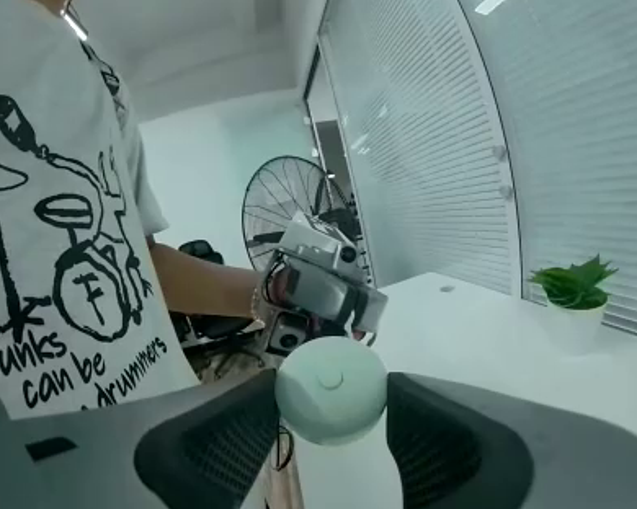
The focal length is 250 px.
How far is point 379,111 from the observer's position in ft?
3.349

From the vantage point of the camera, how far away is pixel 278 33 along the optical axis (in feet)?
7.367

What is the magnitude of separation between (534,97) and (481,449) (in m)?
0.647

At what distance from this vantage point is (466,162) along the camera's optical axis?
623mm

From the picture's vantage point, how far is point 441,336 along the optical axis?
49.2cm

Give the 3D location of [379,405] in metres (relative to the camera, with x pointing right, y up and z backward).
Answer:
(0.027, -0.068, -0.098)

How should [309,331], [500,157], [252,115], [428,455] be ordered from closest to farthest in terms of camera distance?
[428,455], [309,331], [500,157], [252,115]

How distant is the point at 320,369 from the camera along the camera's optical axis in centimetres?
10.4

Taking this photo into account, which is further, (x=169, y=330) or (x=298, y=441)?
(x=298, y=441)

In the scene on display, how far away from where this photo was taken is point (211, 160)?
2.302 metres

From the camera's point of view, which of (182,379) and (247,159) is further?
(247,159)

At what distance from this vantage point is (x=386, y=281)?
58.33 inches

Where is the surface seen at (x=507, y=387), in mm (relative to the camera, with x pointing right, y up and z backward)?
(290, -208, -296)

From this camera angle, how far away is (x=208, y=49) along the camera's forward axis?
212.0 cm

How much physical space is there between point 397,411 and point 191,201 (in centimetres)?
265.9

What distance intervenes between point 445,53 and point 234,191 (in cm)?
220.7

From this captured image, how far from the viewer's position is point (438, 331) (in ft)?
1.680

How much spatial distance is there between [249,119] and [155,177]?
3.690ft

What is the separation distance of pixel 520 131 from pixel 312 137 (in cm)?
230.9

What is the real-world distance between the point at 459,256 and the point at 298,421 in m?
0.819

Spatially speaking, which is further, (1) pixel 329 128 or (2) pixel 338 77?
(1) pixel 329 128

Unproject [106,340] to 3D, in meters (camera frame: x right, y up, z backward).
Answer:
(-0.129, -0.052, -0.120)

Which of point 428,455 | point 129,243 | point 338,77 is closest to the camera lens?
point 428,455
